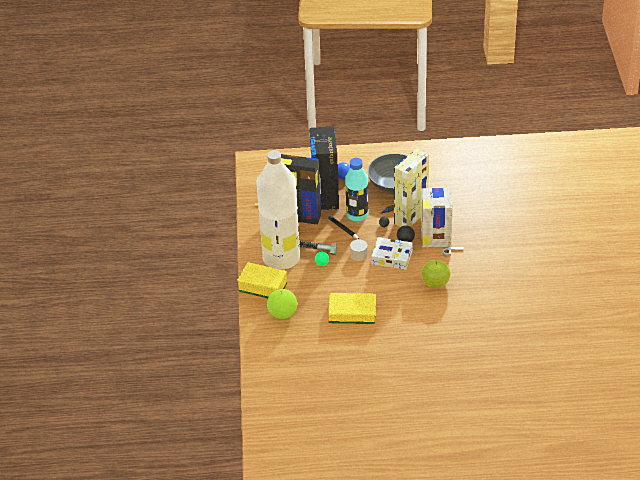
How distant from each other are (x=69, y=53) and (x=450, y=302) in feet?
8.87

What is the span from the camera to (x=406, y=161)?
3.54m

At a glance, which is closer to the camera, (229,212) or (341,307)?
(341,307)

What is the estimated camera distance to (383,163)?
3777mm

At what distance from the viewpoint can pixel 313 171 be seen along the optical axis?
139.49 inches

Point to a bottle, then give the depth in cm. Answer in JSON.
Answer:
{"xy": [356, 191], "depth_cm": 359.7}

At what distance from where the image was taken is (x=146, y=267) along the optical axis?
15.953 feet

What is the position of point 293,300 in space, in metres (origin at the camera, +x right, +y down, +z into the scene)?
(-0.059, 0.134, 3.405)

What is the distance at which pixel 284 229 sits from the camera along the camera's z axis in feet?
11.37

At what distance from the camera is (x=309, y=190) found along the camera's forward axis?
3.59 m

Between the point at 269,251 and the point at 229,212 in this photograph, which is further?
the point at 229,212

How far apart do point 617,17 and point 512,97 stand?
0.48m

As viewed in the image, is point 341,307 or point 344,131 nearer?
point 341,307

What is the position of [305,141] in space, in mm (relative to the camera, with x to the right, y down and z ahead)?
(-50, -340, 5293)

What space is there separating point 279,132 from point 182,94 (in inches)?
16.61

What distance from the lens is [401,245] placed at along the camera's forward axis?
3.56 meters

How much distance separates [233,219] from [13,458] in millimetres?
1136

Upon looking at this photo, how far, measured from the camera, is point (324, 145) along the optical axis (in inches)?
141.55
